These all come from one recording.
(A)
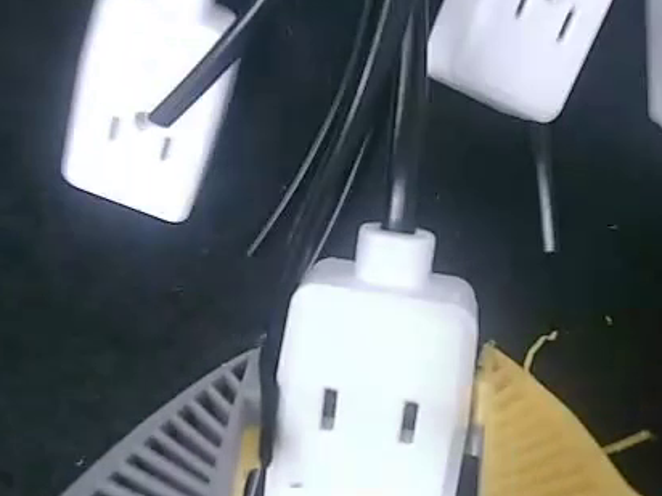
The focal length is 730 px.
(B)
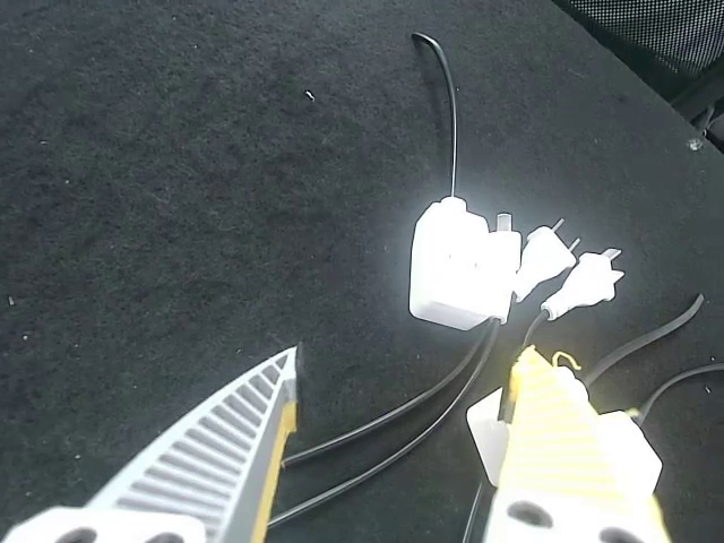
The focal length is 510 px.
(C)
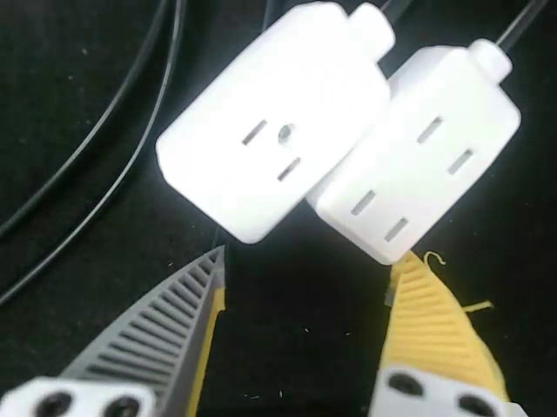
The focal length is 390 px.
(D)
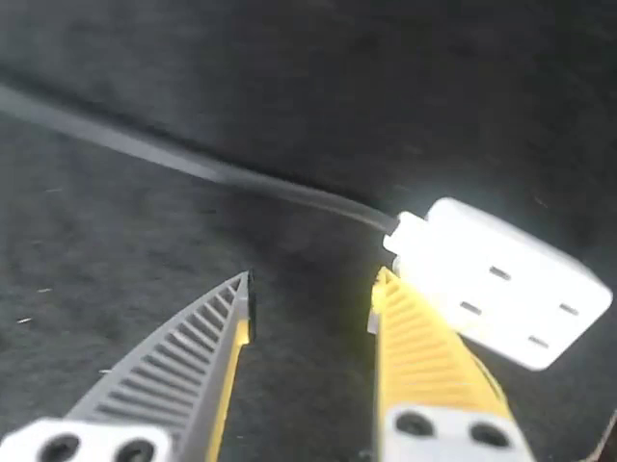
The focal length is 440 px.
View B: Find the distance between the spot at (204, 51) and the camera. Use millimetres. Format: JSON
{"estimate_mm": 235}

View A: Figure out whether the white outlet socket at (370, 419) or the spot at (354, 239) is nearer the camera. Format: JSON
{"estimate": "white outlet socket at (370, 419)"}

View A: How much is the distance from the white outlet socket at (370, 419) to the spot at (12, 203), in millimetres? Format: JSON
{"estimate_mm": 124}

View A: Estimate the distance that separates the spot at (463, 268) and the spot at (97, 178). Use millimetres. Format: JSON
{"estimate_mm": 99}

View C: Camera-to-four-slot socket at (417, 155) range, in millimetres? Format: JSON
{"estimate_mm": 92}

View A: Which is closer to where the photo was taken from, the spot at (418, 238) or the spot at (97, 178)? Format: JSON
{"estimate": "spot at (418, 238)"}

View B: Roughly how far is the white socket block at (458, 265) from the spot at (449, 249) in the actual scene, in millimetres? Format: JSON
{"estimate_mm": 7}

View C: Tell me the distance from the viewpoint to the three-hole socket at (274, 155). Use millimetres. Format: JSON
{"estimate_mm": 88}

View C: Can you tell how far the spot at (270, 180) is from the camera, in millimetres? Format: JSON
{"estimate_mm": 90}

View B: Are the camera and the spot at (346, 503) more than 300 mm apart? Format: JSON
{"estimate": false}

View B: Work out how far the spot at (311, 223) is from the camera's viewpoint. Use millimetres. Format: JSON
{"estimate_mm": 215}

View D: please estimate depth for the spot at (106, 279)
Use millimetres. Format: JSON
{"estimate_mm": 139}

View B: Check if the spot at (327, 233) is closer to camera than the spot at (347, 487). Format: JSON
{"estimate": false}

